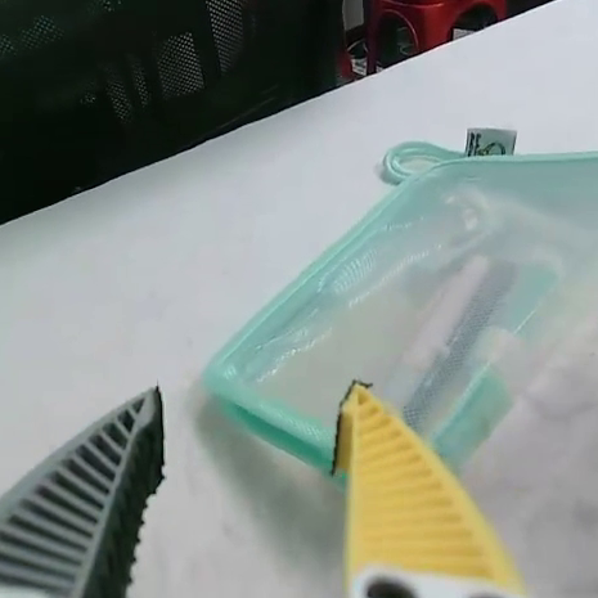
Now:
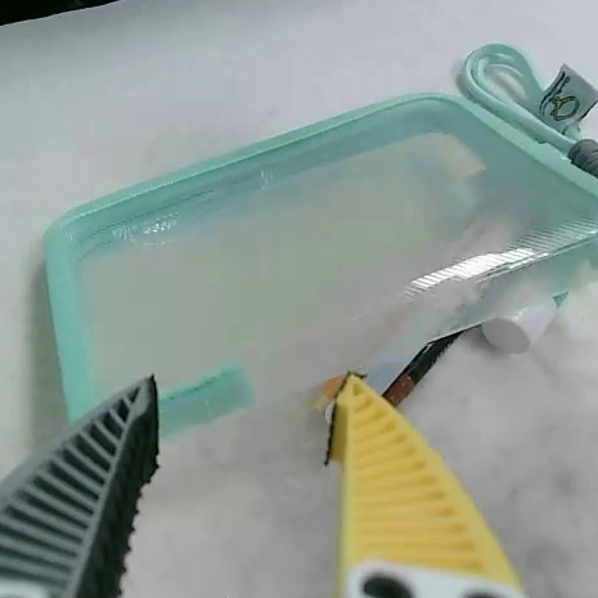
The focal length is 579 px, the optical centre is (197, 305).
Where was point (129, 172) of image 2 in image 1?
[133, 300]
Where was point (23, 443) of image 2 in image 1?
hidden
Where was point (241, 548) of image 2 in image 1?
out of view
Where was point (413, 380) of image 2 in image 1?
hidden
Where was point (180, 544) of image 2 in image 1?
out of view
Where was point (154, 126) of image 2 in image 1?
[151, 259]
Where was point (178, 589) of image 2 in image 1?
out of view
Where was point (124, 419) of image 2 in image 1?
on the gripper
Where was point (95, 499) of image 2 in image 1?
on the gripper
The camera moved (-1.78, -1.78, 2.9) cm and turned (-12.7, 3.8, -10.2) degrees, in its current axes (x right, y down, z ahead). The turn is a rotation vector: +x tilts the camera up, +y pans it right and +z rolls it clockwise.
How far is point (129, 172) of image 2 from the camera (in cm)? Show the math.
Same point in image 1: (133, 300)
Lens distortion: small
With the camera's turn undone = (133, 300) rotated by (12.7, -3.8, 10.2) degrees = (105, 154)
Shift in x = 105 − 129 = -24 px
Pixels from centre = 105 − 197 = -92 px
Depth = (focal length × move right − pixels from centre × move ahead) ÷ shift = (579 × (-1.78) − (-92) × 2.9) ÷ (-24) = (-1030.62 − (-266.8)) ÷ (-24) = -763.82 ÷ (-24) = 31.8 cm
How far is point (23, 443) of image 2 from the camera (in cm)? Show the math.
Same point in image 1: hidden, so can't triangulate
Depth by eye ≈ 22.7 cm
